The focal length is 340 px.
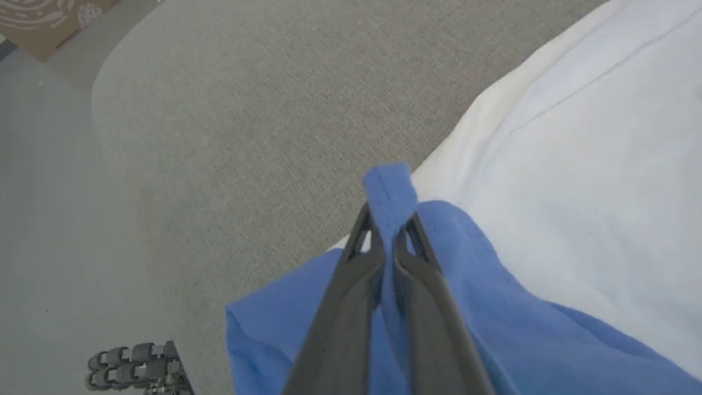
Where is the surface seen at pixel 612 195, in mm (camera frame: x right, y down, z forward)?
(114, 0, 141)

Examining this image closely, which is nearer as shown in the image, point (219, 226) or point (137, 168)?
point (219, 226)

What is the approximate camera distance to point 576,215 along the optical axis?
14.3cm

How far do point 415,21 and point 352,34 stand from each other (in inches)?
1.80

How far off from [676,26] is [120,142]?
38.8 cm

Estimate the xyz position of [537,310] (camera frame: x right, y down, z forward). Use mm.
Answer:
(69, 42, 124)

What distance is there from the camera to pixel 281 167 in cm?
21.4

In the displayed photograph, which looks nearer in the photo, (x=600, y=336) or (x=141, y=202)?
(x=600, y=336)

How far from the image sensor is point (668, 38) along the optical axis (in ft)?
0.529

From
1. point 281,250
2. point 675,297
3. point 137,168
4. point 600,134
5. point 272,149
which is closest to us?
point 675,297

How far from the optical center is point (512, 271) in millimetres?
145

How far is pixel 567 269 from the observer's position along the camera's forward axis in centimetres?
13.7

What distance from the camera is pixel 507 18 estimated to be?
200 mm

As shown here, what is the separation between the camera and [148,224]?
0.238 metres

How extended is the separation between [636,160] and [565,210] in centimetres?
4.1

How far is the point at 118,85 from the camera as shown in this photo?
327 millimetres

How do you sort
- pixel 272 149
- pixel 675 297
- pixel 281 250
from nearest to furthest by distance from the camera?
1. pixel 675 297
2. pixel 281 250
3. pixel 272 149

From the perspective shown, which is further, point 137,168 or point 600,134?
point 137,168

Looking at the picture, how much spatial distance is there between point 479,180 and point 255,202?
0.422 ft

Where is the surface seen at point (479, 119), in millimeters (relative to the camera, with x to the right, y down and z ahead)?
(68, -41, 174)

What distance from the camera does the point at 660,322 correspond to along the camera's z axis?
4.72 inches

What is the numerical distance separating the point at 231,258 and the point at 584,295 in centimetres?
17.5

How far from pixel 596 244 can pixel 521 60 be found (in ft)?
0.357
